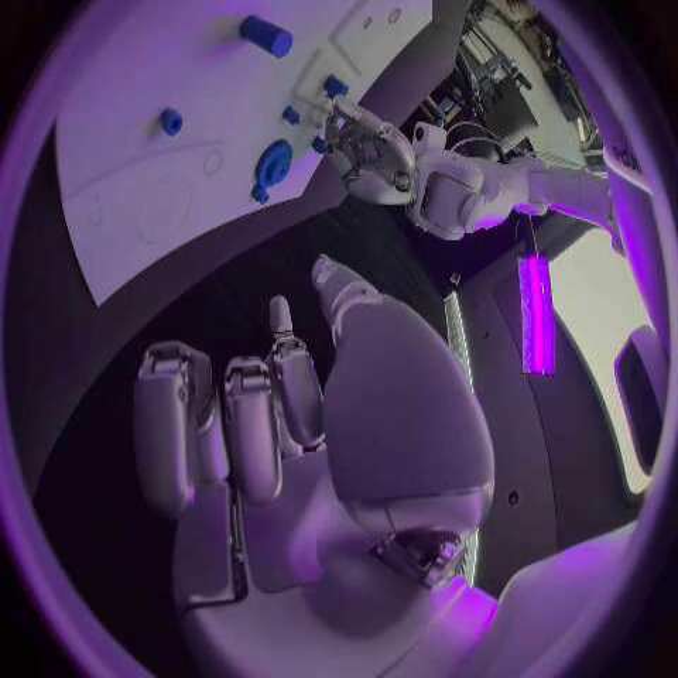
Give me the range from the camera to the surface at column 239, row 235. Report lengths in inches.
12.0 inches.
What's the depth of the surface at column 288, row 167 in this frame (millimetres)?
228 millimetres.
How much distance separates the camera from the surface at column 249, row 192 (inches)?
9.0 inches.
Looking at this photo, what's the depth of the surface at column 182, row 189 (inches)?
5.1 inches.
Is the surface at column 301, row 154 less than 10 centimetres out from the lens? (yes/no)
No.
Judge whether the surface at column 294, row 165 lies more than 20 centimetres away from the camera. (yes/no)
Yes.
